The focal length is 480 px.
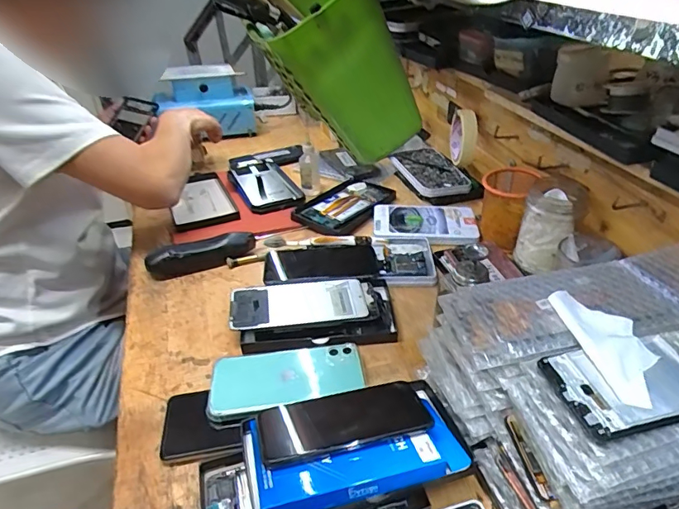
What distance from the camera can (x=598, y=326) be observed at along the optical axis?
1.204 feet

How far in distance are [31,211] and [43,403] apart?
27.2cm

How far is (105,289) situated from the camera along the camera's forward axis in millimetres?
750

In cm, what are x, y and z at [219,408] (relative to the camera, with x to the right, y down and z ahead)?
(-11.0, 14.3, 45.0)

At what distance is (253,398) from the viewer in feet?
1.504

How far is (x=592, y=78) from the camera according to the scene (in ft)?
1.656

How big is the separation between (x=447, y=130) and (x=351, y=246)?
376 millimetres

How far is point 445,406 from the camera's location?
44.3cm

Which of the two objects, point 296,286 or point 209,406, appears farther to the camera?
point 296,286

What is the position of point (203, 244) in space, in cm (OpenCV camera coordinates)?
(-18.1, -1.3, 65.4)

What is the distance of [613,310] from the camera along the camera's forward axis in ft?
1.266

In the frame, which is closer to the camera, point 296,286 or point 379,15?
point 379,15

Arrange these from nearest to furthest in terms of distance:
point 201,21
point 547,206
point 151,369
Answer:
point 151,369, point 547,206, point 201,21

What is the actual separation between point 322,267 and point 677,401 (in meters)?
0.416

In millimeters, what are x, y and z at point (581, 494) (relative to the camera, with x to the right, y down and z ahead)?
(151, 150, 288)

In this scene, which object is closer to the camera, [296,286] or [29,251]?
[296,286]

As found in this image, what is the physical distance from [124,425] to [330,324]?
0.222m

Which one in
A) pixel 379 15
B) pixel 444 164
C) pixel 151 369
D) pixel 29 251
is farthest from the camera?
pixel 444 164

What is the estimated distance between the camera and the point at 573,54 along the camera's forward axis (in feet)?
1.676

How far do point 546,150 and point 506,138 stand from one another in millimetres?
75

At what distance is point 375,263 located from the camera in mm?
638

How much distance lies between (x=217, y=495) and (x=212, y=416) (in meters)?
0.084

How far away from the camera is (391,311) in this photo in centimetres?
57.9
